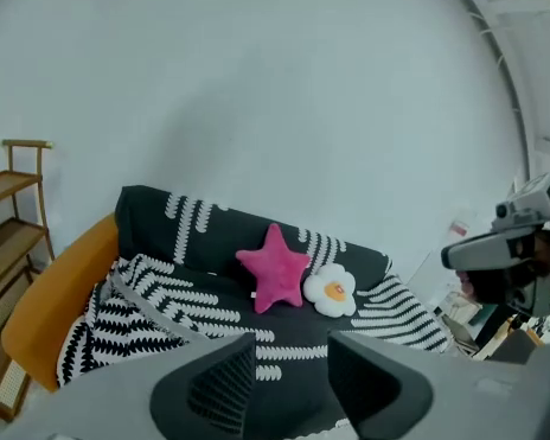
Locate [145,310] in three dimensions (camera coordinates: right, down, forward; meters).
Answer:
(-0.416, 0.265, 0.462)

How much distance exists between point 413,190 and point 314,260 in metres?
0.84

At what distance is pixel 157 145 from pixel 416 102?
1.36m

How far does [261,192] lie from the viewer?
825 mm

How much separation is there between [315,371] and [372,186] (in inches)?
37.56

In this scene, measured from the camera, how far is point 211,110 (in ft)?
2.19

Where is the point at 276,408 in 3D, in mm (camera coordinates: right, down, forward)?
(-13, 525, 342)

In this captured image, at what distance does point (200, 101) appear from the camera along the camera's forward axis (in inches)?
25.38

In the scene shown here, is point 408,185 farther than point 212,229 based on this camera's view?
Yes

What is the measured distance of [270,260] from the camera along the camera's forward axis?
2.334 feet

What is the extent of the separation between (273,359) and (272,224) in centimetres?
55.1

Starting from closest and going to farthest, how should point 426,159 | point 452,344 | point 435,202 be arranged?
point 452,344, point 426,159, point 435,202

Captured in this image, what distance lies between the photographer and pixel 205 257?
767mm

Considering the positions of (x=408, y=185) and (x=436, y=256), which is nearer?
(x=408, y=185)

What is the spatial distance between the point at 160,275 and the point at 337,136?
0.98m

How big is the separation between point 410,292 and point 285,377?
1.01 metres

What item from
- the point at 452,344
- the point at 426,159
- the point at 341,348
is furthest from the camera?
the point at 426,159

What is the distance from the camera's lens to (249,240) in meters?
0.81

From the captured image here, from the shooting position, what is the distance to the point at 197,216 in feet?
2.44

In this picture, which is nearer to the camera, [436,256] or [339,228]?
[339,228]

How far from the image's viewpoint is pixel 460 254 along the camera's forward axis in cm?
13.9

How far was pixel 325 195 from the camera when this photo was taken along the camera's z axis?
893 millimetres

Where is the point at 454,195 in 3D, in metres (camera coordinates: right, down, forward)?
(1.565, -0.284, 1.141)
